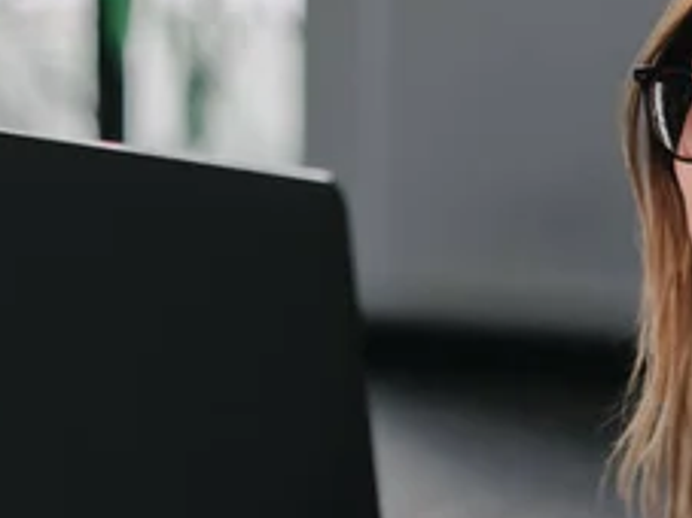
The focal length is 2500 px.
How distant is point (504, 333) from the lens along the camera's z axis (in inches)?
202

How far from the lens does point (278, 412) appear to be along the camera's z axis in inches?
39.9

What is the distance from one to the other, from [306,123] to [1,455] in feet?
13.0

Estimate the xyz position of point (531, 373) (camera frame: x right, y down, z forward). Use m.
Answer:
(0.38, 0.23, 5.04)

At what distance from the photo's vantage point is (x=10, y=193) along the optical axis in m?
1.15

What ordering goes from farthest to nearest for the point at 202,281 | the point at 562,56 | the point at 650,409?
the point at 562,56, the point at 650,409, the point at 202,281

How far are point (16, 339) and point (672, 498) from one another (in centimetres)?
68

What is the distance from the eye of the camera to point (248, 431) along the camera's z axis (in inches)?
40.6

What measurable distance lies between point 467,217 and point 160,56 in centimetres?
76

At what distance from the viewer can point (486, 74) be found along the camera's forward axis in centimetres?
509

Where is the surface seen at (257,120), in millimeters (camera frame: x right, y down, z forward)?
(-190, -298, 5382)

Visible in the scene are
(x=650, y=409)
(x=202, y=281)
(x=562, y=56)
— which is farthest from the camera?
(x=562, y=56)

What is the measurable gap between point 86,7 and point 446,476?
5.47 feet

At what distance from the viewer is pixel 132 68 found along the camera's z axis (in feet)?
17.7

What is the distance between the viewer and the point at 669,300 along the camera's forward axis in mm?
1677

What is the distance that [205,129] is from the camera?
5323 mm

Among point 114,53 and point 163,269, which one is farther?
point 114,53

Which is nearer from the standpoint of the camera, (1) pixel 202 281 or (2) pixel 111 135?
(1) pixel 202 281

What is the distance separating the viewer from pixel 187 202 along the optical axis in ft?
3.36

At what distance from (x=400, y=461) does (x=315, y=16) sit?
1.19 meters

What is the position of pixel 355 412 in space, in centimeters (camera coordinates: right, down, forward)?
(0, 6, 98)

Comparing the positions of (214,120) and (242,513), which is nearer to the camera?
(242,513)

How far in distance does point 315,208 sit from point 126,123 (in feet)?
14.7
